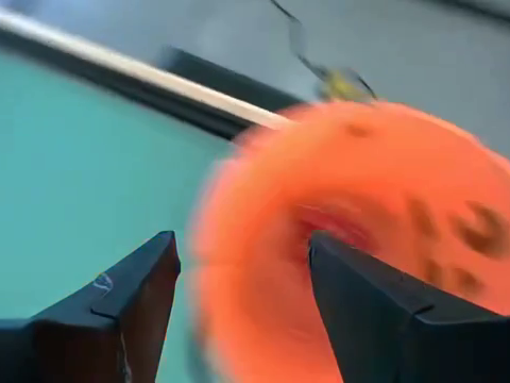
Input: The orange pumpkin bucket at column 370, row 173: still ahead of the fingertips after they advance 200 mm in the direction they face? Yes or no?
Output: no
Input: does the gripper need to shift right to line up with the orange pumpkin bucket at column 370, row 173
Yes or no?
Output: yes
